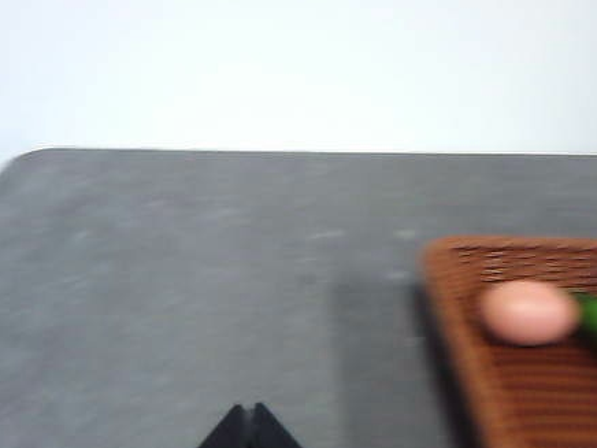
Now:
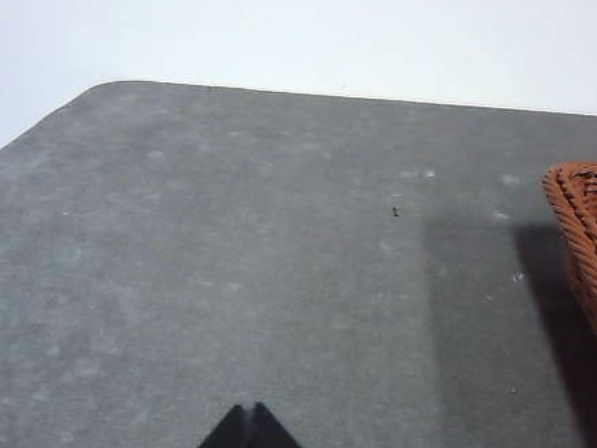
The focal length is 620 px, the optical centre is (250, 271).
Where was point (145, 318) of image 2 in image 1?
[86, 422]
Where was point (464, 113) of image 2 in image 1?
[364, 161]
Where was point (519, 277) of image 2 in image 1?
[415, 338]
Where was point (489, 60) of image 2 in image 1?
[381, 113]
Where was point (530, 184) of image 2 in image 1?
[423, 236]
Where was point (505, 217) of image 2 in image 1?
[404, 276]
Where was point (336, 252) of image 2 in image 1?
[255, 329]
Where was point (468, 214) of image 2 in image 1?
[370, 275]
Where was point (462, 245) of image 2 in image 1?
[365, 310]
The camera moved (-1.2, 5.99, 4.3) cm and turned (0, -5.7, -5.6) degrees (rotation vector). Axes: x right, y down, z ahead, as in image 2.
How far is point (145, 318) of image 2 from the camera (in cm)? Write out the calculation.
In image 1: (86, 422)
Lens distortion: small
Without the rotation = (86, 422) rotated by (0, 5.7, 5.6) degrees = (137, 405)
Shift in y = 405 - 318 = 87 px
Pixels from centre = 405 - 271 = 134 px
Depth = (focal length * move down - pixels from centre * move ahead) / shift = (620 * 5.99 - 134 * 4.3) / 87 = (3713.8 - 576.2) / 87 = 3137.6 / 87 = 36.1 cm
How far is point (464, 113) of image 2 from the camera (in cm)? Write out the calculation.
In image 1: (364, 161)
Lens distortion: small
Without the rotation = (364, 161) rotated by (0, 5.7, 5.6) degrees = (440, 173)
Shift in y = 173 - 113 = 60 px
Pixels from centre = 173 - 271 = -98 px
Depth = (focal length * move down - pixels from centre * move ahead) / shift = (620 * 5.99 - (-98) * 4.3) / 60 = (3713.8 - (-421.4)) / 60 = 4135.2 / 60 = 68.9 cm
